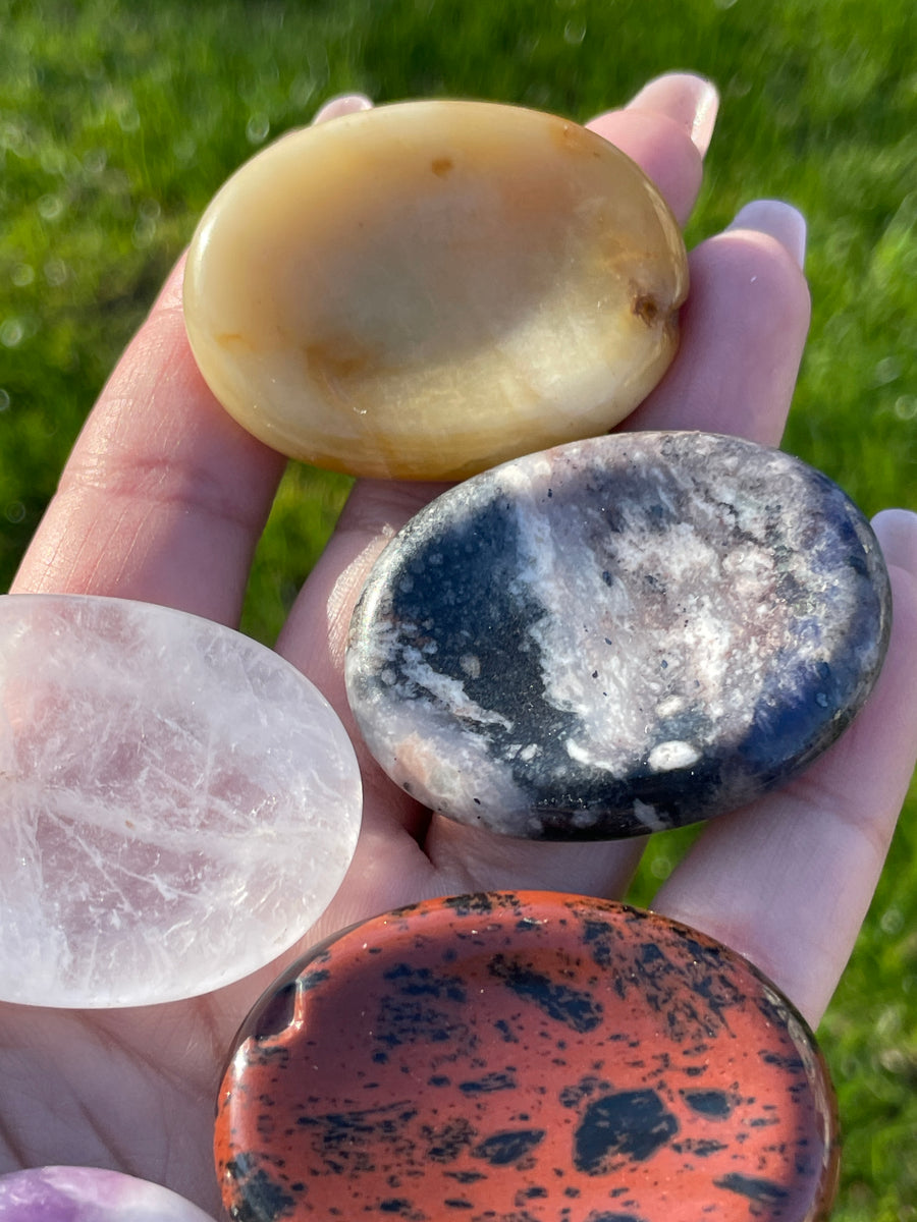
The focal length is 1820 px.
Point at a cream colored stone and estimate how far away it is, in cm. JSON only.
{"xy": [434, 288], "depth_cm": 15.9}
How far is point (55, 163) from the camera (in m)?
0.226
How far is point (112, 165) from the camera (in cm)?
22.8
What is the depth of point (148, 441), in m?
0.169
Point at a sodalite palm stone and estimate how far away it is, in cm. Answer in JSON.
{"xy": [618, 634], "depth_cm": 15.1}
